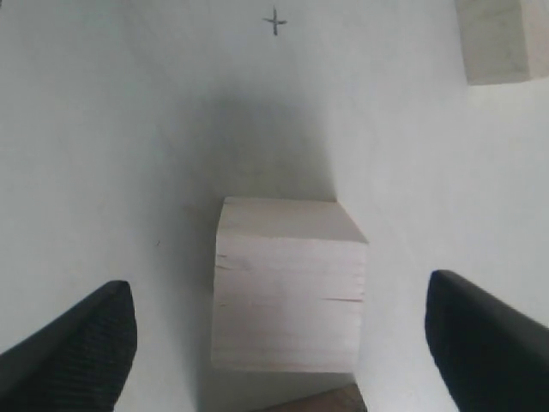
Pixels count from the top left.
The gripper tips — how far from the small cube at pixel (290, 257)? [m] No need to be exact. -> 0.02 meters
